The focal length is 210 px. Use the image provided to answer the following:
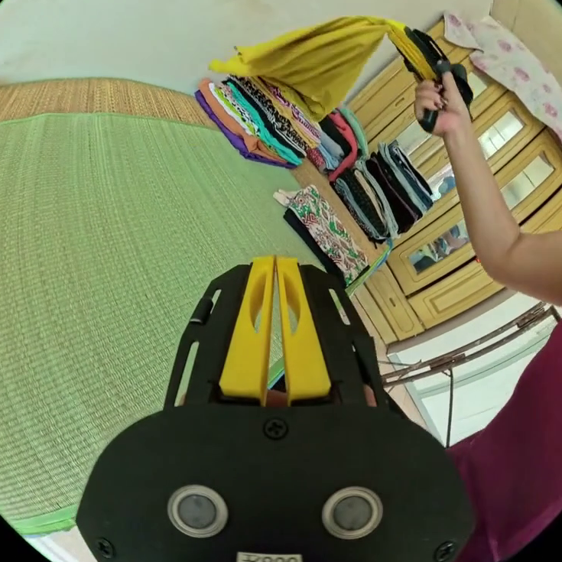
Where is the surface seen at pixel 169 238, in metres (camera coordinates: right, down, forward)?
(-0.247, -0.090, 0.429)

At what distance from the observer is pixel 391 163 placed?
1.130 metres

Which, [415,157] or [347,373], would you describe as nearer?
[347,373]

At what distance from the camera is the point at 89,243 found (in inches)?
12.06

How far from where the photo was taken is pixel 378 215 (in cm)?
122.2

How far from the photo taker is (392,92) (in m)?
1.250

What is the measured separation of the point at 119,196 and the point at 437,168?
2.076 metres

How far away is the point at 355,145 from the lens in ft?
4.030

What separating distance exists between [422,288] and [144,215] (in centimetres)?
207.9

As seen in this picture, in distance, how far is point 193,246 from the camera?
0.461m

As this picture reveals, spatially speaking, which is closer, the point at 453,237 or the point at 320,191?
the point at 320,191

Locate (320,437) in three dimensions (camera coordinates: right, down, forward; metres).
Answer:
(0.010, 0.041, 0.048)

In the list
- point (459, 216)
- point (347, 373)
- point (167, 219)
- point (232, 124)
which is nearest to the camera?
point (347, 373)

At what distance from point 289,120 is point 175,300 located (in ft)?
2.733

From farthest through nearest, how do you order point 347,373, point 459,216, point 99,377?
point 459,216 > point 99,377 > point 347,373

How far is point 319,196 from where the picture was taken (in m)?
0.983

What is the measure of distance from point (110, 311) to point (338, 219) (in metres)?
1.076

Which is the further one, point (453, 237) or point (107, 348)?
point (453, 237)

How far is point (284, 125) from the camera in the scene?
0.758 m

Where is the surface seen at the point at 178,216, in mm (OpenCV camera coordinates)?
(-249, -153, 468)

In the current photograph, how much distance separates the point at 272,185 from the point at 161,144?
46.7cm

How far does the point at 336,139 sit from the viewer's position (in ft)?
4.102

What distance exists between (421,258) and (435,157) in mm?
894
